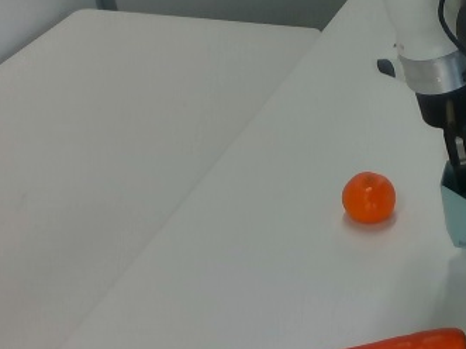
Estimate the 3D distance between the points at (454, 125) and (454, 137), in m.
0.016
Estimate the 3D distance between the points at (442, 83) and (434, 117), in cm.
5.5
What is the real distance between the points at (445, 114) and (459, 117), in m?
0.017
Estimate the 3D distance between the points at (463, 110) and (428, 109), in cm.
4.0
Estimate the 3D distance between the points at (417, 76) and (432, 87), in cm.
2.1
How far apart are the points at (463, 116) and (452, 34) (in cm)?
10.7
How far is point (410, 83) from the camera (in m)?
0.976
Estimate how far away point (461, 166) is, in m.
1.001
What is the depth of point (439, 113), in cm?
98.5
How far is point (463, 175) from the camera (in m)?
1.022
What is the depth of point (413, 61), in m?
0.942
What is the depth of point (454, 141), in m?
1.008
